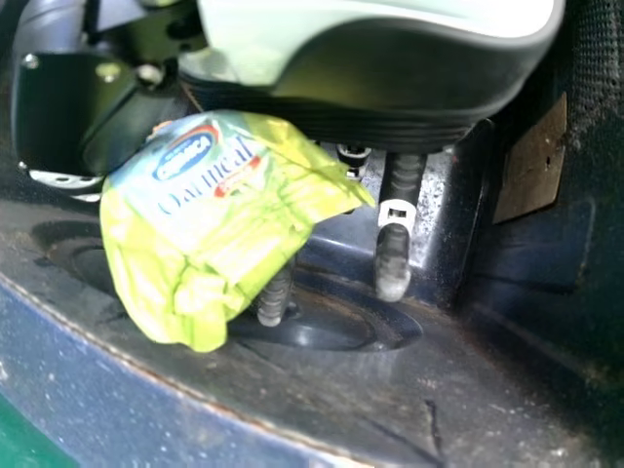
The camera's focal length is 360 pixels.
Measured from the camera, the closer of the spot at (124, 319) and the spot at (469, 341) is the spot at (124, 319).
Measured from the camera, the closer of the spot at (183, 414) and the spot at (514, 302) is the spot at (183, 414).
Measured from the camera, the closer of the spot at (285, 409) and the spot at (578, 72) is the spot at (285, 409).
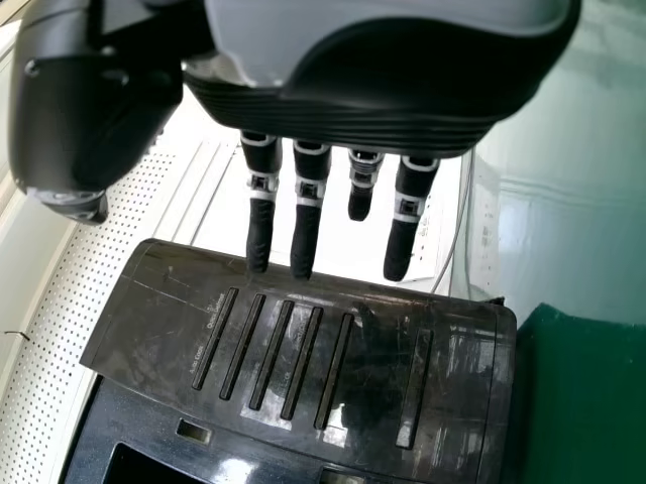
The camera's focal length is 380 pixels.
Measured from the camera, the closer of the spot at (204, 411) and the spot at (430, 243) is the spot at (204, 411).
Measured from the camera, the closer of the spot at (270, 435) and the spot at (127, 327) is the spot at (270, 435).
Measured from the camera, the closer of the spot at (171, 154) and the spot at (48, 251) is the spot at (48, 251).
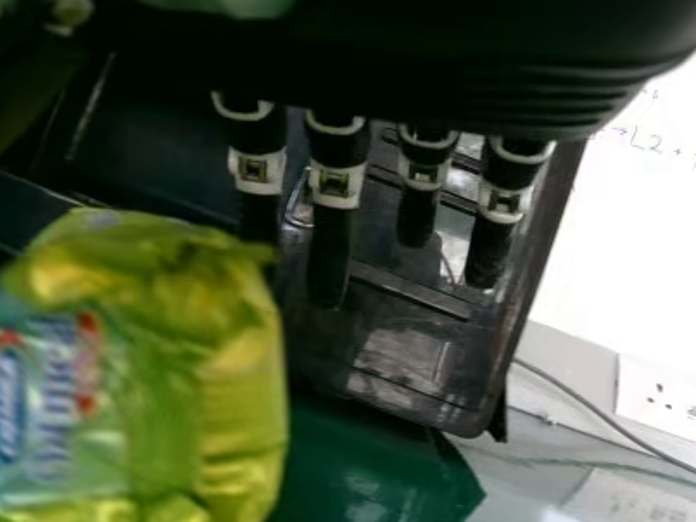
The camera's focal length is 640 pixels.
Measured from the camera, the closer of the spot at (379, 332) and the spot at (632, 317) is the spot at (379, 332).
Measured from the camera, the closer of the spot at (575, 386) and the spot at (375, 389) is the spot at (375, 389).
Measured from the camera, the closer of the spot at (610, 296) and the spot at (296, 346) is the spot at (296, 346).
